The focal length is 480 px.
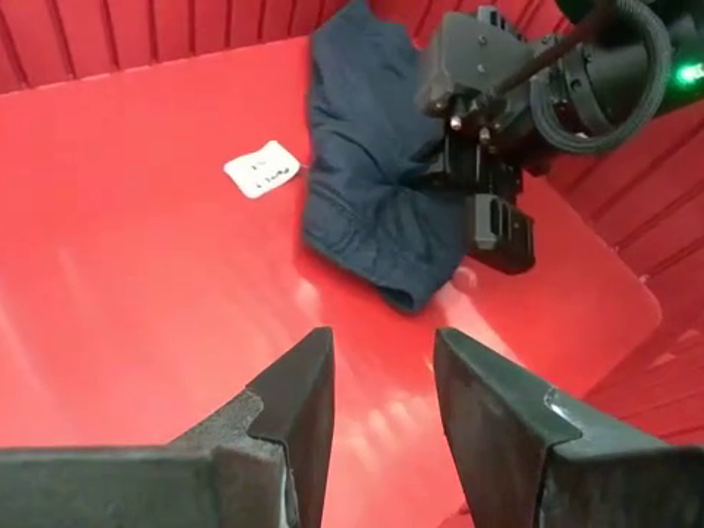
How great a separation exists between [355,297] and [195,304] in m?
0.105

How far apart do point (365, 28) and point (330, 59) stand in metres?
0.064

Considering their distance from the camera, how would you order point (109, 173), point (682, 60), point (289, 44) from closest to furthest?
point (682, 60), point (109, 173), point (289, 44)

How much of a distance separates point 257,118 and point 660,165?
31.0 cm

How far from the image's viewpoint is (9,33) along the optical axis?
0.966ft

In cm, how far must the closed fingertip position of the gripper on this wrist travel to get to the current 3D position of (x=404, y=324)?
21.8

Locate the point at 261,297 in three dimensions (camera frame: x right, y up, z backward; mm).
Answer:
(-58, -21, -304)

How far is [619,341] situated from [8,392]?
15.99 inches

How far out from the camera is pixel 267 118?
385 millimetres

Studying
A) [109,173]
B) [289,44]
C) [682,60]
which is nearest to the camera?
[682,60]

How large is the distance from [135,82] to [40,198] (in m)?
0.125

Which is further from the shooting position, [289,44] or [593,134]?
[289,44]

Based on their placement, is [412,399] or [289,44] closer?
[412,399]

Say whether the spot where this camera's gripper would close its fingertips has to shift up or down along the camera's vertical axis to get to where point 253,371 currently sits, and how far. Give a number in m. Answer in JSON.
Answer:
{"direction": "down", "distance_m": 0.044}

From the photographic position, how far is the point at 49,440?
0.761 feet

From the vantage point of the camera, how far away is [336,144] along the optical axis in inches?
13.93

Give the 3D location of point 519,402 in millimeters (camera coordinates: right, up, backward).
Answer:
(25, -20, -70)

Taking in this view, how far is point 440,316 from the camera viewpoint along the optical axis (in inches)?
13.27

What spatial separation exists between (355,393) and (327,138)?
7.41 inches

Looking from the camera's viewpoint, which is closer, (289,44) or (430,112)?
(430,112)

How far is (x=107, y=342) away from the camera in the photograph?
26.2 centimetres

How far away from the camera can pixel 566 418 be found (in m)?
0.065

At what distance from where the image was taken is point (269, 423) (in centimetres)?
6.4

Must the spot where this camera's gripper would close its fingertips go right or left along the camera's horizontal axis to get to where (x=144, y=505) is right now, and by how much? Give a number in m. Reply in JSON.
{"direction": "left", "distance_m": 0.023}

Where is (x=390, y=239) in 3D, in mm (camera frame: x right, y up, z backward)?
(27, 17, -333)

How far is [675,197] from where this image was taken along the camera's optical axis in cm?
36.0

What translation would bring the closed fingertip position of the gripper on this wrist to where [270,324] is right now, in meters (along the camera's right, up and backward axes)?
(-0.059, -0.018, -0.187)
